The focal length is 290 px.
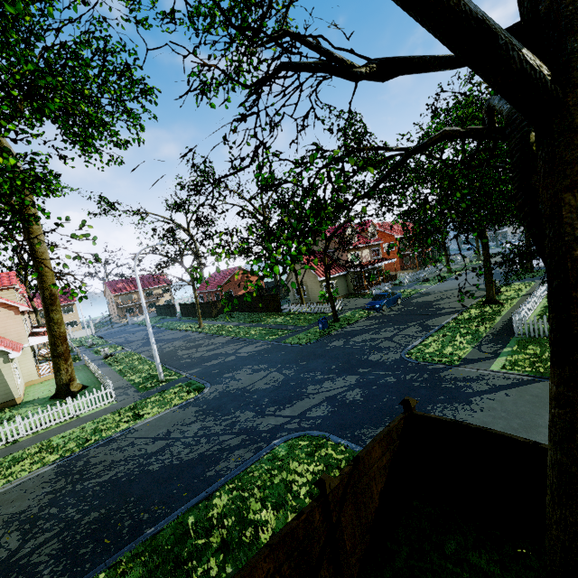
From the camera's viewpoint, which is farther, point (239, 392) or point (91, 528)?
point (239, 392)

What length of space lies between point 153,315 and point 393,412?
200ft

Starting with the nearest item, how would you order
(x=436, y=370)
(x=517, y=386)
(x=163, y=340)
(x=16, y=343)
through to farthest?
1. (x=517, y=386)
2. (x=436, y=370)
3. (x=16, y=343)
4. (x=163, y=340)

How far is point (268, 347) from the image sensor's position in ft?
72.1

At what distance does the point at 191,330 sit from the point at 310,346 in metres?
21.0

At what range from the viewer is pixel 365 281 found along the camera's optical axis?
1415 inches

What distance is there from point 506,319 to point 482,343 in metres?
4.43

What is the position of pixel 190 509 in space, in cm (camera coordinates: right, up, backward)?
(-263, -586, -767)

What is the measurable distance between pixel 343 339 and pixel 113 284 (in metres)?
66.8

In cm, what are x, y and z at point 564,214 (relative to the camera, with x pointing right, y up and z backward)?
(260, 70, -273)

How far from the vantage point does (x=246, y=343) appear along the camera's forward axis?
24.5m

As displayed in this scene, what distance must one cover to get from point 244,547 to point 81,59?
1791 cm

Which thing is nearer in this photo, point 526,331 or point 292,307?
point 526,331

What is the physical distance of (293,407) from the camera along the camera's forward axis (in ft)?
39.7

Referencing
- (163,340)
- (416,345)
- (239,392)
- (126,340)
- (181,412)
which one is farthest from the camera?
(126,340)

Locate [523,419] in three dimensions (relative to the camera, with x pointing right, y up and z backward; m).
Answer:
(7.06, -3.93, -8.71)

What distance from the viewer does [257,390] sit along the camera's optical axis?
1451 cm

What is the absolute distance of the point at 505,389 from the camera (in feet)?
34.2

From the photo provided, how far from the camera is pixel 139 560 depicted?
657 centimetres

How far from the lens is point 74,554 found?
7.05 meters

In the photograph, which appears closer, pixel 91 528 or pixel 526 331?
pixel 91 528

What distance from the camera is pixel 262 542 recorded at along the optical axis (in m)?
6.38

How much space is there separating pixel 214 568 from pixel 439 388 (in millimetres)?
9396
